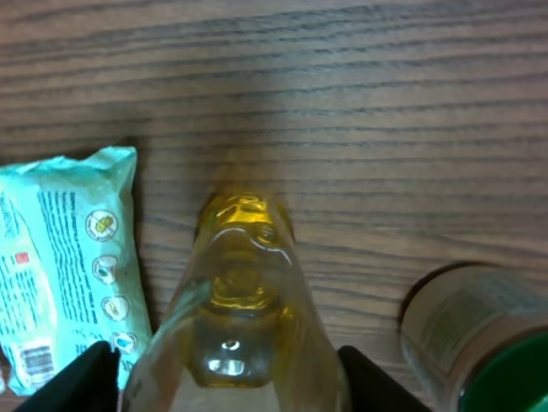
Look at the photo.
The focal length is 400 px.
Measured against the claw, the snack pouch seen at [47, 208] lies left.
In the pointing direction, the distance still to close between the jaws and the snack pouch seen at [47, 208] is 7.6 centimetres.
